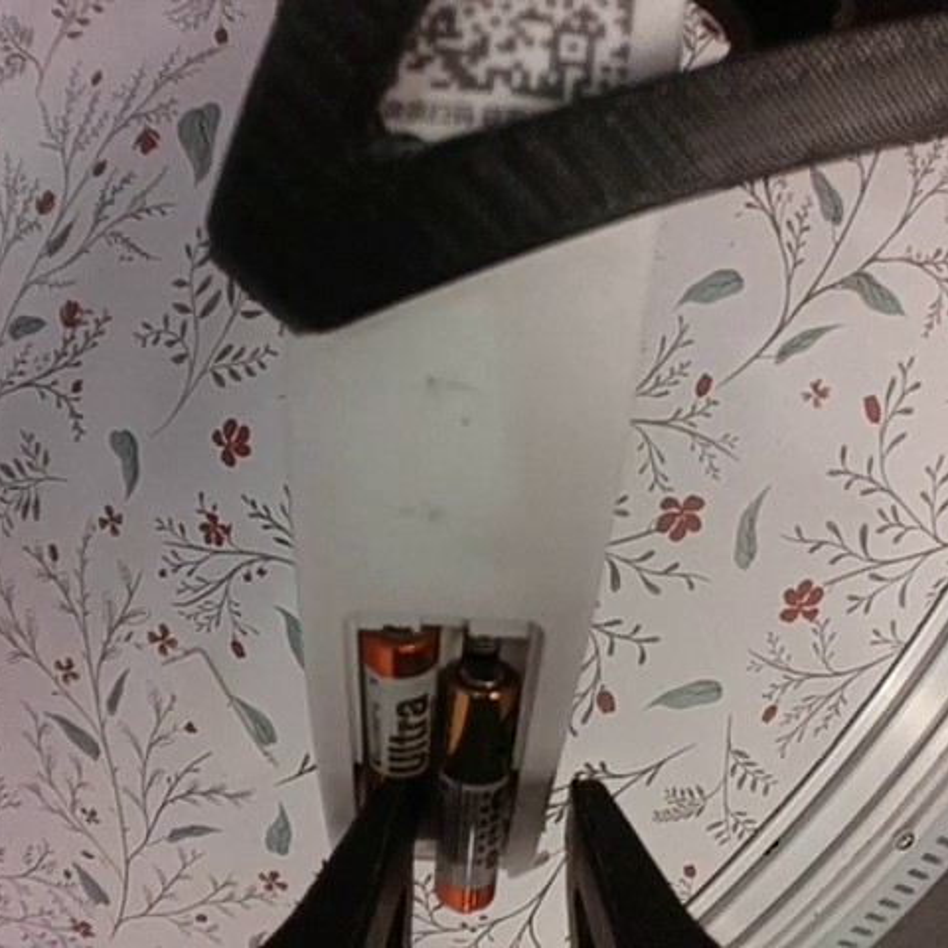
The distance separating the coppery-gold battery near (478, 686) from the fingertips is 1 in.
